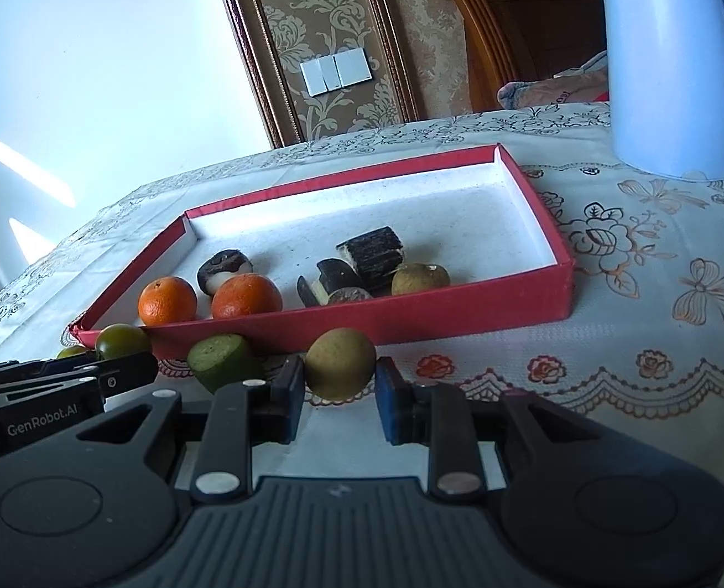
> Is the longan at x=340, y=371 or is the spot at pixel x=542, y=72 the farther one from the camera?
The spot at pixel x=542, y=72 is more distant.
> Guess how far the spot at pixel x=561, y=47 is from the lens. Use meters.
Looks like 1.091m.
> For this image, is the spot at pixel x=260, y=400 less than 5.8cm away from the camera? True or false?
False
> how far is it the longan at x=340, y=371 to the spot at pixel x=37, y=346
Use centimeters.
It comes to 35.4cm.
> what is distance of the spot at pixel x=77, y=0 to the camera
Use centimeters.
Its depth is about 62.8cm.
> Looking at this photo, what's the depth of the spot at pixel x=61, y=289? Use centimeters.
I'd estimate 41.6cm.
